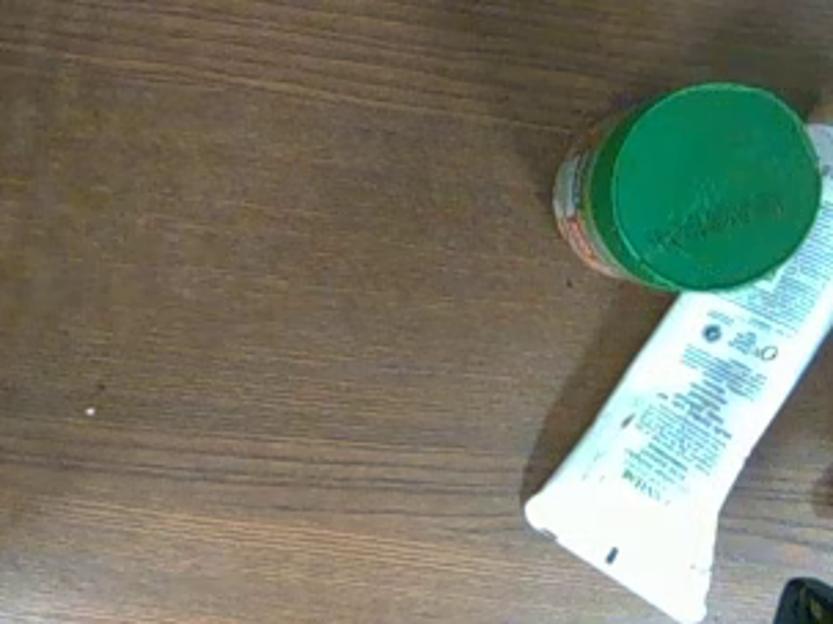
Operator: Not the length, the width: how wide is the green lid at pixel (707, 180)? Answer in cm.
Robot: 6.9cm
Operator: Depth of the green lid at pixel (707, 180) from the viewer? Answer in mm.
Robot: 277mm
